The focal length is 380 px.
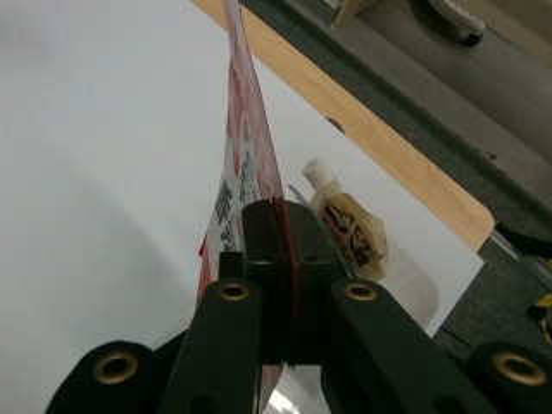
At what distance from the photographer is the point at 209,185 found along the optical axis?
431 mm

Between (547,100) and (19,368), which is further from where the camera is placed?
(547,100)

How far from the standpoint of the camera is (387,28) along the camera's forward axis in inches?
67.50

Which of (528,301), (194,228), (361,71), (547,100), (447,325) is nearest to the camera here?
(194,228)

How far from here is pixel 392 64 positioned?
5.274 feet

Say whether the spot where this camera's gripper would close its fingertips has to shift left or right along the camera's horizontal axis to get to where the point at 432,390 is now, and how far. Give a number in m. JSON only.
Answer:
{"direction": "right", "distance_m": 0.022}

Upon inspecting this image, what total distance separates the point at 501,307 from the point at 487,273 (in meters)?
0.110

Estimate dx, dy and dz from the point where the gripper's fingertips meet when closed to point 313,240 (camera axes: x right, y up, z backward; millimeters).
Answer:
(11, -2, 21)

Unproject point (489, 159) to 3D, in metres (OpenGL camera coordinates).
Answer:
(0.798, 0.179, -1.489)

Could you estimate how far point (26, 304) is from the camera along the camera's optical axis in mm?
326

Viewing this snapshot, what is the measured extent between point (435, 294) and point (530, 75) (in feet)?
6.241

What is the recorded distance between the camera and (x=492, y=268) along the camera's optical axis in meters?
1.288

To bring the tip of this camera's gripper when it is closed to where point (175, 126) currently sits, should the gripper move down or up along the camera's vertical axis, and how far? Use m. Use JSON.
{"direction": "up", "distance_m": 0.106}

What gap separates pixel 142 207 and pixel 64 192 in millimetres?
84

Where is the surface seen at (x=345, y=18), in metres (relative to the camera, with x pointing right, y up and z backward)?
(0.297, 0.816, -1.646)

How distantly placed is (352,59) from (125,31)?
1233 mm

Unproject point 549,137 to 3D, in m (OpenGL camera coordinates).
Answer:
(1.108, 0.285, -1.631)

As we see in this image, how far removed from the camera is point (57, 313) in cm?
33.1

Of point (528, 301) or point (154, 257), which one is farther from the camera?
point (528, 301)

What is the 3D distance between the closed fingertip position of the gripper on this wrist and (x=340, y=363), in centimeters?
5.0

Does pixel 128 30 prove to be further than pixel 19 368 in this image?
Yes

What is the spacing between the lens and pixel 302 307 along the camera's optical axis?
0.080 meters

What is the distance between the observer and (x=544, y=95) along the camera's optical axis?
1.753 meters

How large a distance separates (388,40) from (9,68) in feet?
5.207

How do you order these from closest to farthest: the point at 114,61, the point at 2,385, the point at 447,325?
the point at 2,385
the point at 114,61
the point at 447,325

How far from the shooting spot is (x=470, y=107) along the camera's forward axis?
159.6 cm

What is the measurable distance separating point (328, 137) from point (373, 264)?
0.825 feet
